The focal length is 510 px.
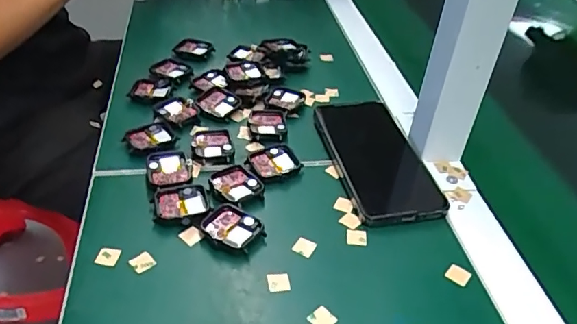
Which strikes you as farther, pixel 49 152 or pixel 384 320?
pixel 49 152

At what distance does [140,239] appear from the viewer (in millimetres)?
392

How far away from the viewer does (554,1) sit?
38.10 inches

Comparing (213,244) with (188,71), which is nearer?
(213,244)

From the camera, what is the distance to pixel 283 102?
54.9cm

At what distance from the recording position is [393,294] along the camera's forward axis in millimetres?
367

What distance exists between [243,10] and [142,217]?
1.602ft

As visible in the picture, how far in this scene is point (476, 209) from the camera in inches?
18.00

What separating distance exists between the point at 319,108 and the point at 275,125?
6.3 cm

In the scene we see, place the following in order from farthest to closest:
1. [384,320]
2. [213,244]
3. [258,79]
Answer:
[258,79] > [213,244] > [384,320]

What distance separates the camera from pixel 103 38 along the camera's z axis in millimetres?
994

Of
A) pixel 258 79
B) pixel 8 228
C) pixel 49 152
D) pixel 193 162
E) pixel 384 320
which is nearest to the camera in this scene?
pixel 384 320

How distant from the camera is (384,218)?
0.416m

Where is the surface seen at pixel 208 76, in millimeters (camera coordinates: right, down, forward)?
(-92, -99, 581)

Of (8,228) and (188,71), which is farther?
(8,228)

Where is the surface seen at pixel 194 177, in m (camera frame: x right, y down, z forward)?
(-0.085, 0.014, 0.456)

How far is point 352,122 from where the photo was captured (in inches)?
21.32

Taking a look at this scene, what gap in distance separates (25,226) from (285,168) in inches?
43.70

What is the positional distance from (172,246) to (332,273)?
0.409 ft

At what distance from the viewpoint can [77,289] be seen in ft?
1.164

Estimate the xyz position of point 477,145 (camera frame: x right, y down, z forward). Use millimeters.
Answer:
(221, -19, 600)

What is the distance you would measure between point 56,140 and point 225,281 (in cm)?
48.8
